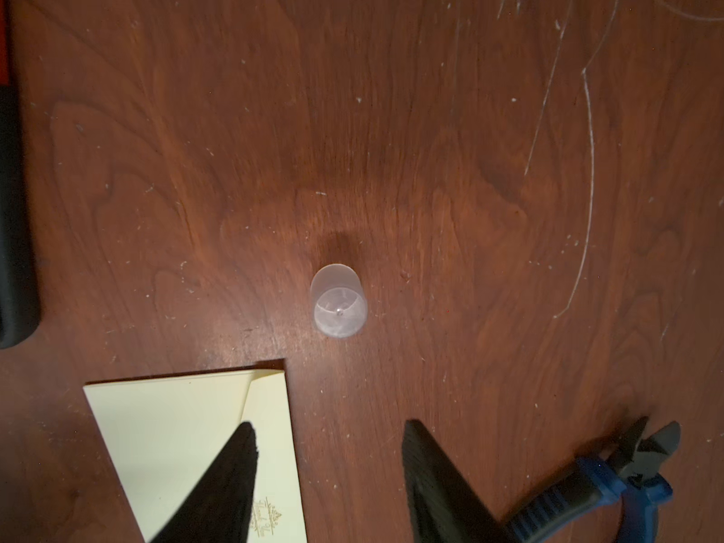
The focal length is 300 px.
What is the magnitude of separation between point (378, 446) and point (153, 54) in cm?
22.5

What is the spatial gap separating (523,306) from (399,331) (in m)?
0.07

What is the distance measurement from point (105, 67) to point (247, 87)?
55 millimetres

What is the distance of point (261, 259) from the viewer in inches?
5.72

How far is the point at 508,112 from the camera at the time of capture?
0.465 ft

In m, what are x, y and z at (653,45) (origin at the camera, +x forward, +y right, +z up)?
(0.143, 0.123, 0.090)

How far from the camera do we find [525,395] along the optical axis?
20.2 centimetres

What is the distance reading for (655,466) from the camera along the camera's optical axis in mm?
214

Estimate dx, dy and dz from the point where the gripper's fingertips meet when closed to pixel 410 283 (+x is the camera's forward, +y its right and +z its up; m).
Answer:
(0.068, 0.036, 0.043)

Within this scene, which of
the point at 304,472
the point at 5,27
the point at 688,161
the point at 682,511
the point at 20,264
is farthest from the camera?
the point at 682,511

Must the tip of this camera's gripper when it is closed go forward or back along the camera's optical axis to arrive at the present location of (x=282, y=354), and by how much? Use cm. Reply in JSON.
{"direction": "forward", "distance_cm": 7.1}

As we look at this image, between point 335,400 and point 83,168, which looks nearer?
point 83,168

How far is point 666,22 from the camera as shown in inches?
5.53

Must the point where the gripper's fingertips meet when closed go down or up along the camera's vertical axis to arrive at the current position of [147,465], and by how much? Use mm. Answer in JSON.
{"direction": "down", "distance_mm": 64}

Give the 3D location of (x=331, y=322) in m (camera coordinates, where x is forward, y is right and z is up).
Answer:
(0.137, -0.015, -0.021)

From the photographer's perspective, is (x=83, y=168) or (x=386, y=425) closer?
(x=83, y=168)

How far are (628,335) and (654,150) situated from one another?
0.323 ft

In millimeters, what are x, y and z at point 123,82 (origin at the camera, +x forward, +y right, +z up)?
(111, -96, 72)

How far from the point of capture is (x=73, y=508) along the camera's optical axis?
17.9cm

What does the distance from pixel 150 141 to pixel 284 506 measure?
0.722ft

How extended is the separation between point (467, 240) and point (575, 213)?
0.06 m

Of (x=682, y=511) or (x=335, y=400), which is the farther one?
(x=682, y=511)

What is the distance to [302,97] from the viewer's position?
12.5 centimetres

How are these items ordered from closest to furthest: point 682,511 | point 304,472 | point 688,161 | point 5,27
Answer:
point 5,27 < point 688,161 < point 304,472 < point 682,511

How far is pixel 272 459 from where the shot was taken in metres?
0.19

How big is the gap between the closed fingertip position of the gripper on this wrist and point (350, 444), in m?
0.11

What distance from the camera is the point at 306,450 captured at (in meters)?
0.19
